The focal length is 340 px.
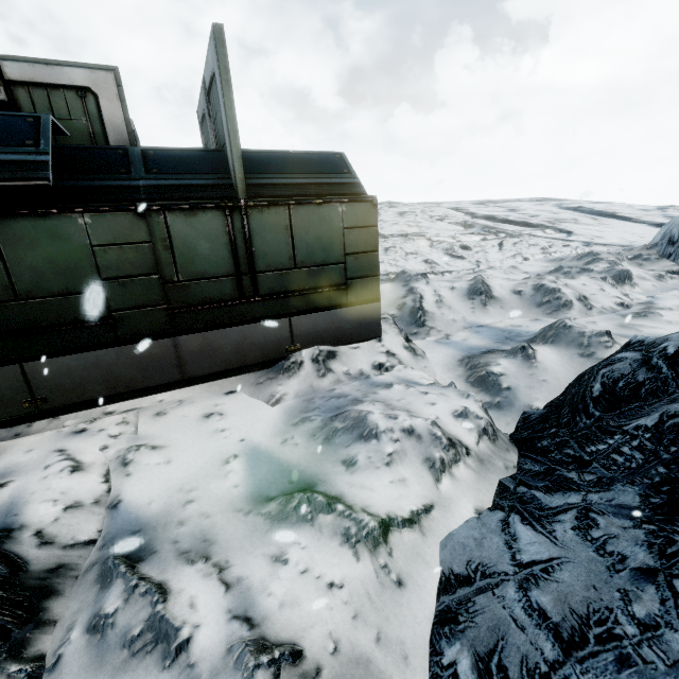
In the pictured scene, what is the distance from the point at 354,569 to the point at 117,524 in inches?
96.6

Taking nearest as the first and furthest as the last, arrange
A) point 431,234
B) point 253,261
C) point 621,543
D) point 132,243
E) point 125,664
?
point 125,664, point 621,543, point 132,243, point 253,261, point 431,234

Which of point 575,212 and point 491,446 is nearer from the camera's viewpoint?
point 491,446

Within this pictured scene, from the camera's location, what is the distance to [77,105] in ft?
17.8

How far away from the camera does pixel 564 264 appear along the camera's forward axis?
43.3 ft

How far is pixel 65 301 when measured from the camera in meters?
4.40

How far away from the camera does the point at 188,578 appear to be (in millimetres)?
2572

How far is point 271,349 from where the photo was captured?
5754 mm

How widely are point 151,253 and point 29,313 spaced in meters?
1.62

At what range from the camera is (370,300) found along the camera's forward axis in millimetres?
6344

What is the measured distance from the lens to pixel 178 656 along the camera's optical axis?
2135 mm

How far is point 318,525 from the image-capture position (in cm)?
283

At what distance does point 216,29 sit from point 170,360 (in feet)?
15.2

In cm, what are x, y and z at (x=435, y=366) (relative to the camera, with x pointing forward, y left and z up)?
(627, -177, -50)

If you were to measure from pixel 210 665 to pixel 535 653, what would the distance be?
6.66 ft

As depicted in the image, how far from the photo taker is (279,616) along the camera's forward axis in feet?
7.57

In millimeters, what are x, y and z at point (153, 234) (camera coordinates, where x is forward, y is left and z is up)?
(4629, 2539, 1425)

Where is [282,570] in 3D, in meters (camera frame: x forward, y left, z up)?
(2.59, 0.43, -1.76)

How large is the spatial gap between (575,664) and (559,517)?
44.5 inches

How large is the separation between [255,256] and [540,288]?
7.75m

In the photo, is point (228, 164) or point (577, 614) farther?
point (228, 164)

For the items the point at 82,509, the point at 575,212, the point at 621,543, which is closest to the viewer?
the point at 621,543

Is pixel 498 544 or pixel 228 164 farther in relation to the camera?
pixel 228 164
